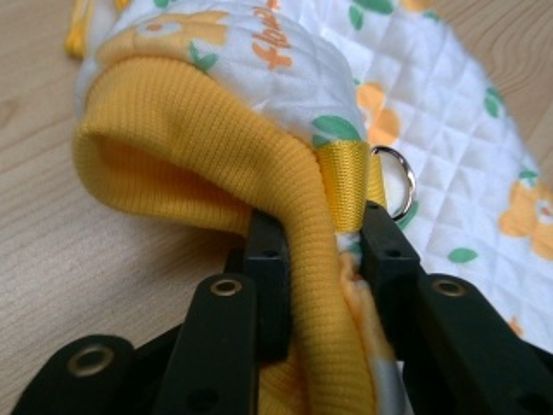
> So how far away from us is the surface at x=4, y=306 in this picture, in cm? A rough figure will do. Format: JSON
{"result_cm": 10}
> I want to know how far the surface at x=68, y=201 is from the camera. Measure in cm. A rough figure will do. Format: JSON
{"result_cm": 12}
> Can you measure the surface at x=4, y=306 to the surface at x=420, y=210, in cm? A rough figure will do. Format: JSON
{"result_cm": 13}
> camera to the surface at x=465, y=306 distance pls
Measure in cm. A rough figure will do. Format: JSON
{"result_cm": 6}
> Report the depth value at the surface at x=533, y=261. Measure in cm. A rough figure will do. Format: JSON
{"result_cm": 11}
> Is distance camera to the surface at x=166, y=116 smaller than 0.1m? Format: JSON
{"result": true}
